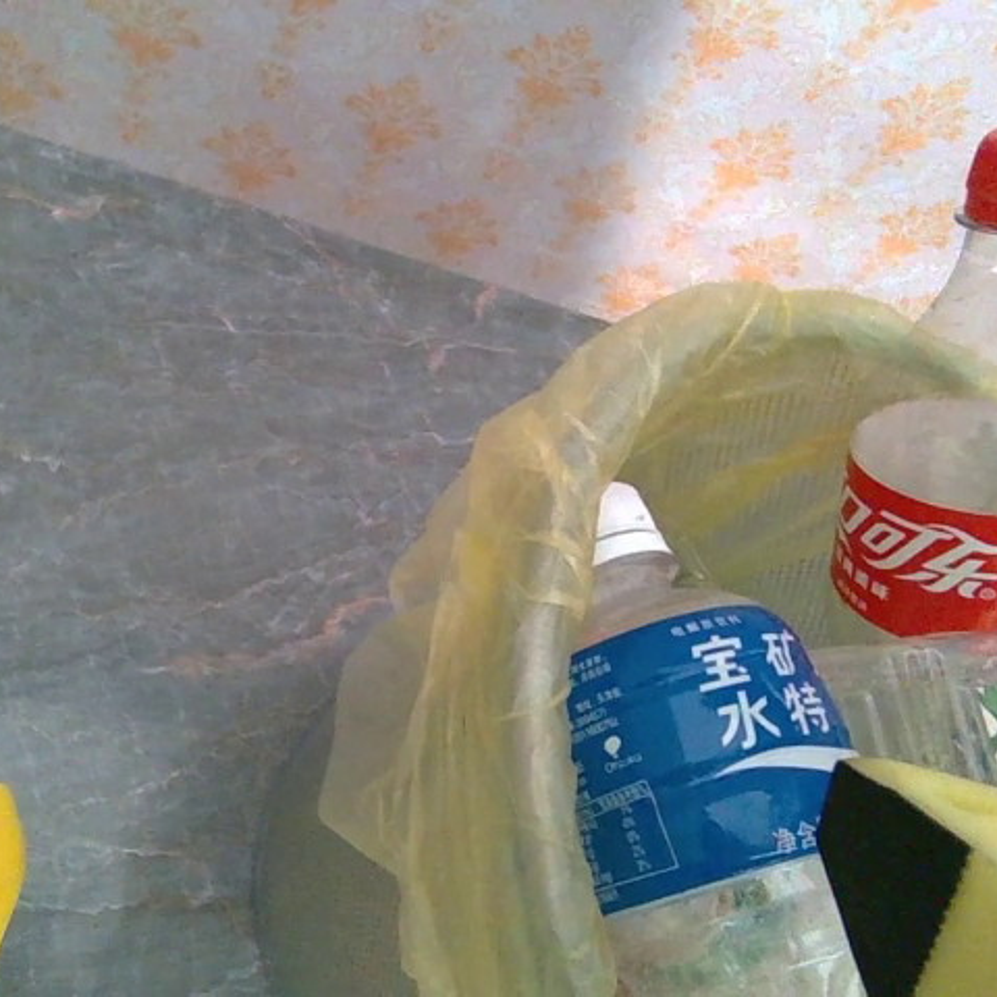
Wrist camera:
The side-to-side move that centers the gripper on the translucent yellow bag at (x=719, y=399) is three inches right.
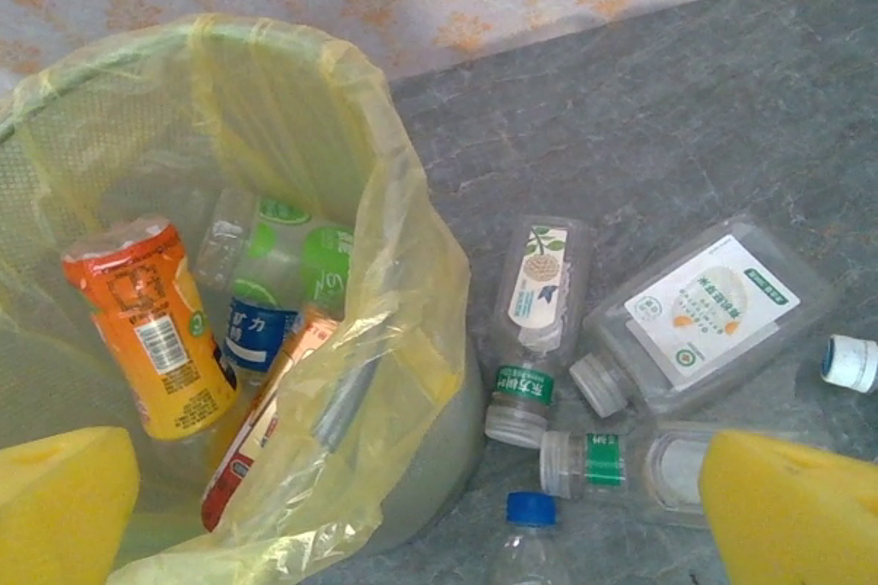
The side-to-side move that centers the gripper on the blue-capped bottle at (x=530, y=566) is three inches right.
